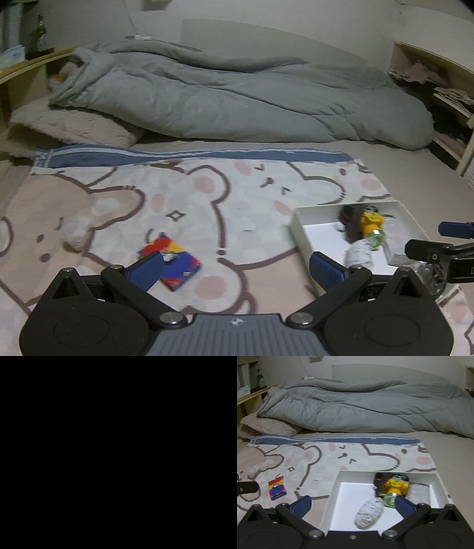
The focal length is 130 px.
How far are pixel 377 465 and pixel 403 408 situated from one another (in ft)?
1.356

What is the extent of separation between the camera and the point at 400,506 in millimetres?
107

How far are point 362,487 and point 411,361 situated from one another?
119.6cm

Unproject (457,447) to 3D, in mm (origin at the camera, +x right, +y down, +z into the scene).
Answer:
(584, -44, 569)

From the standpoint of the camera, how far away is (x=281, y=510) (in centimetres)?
7.2

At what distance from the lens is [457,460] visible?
0.483 meters

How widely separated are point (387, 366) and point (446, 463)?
947mm

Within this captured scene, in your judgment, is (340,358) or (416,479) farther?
(340,358)

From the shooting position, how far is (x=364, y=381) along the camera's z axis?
102.8 centimetres

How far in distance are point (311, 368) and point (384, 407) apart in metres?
0.853

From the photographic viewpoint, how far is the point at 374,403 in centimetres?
71.5

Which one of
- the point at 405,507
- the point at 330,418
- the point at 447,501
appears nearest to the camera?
the point at 405,507

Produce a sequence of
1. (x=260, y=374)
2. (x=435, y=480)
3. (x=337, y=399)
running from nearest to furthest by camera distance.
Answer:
(x=435, y=480) < (x=337, y=399) < (x=260, y=374)

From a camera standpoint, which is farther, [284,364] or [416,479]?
[284,364]

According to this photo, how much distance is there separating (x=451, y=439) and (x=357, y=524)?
2.426 feet

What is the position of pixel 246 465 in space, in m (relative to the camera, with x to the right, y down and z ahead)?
(-0.542, 0.048, 0.465)

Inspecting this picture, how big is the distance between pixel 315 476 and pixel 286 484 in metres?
0.116

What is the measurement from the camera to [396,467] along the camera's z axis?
0.460 metres

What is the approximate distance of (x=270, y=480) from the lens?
41.4cm

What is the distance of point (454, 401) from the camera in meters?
0.747

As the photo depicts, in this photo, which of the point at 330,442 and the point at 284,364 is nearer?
the point at 330,442

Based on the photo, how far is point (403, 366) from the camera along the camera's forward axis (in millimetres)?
929

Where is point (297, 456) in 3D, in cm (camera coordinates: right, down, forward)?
(-24.7, 1.2, 51.5)
